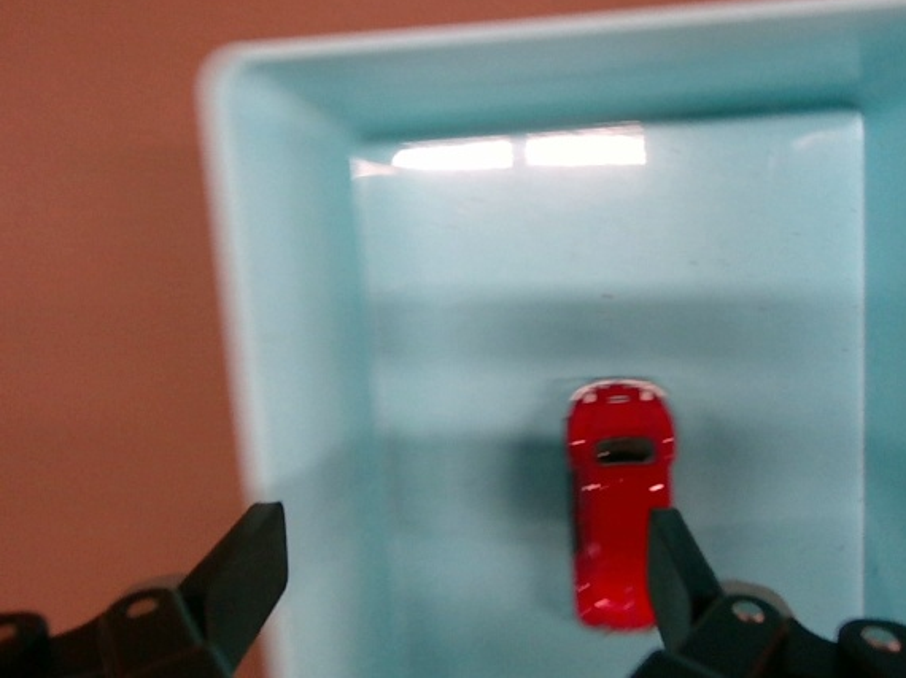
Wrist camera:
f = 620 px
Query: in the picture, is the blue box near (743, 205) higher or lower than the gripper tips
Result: Higher
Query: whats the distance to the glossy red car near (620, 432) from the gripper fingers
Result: About 10.3 cm
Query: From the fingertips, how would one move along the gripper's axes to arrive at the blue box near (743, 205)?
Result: Right: 11.4 cm, up: 8.8 cm and forward: 11.8 cm
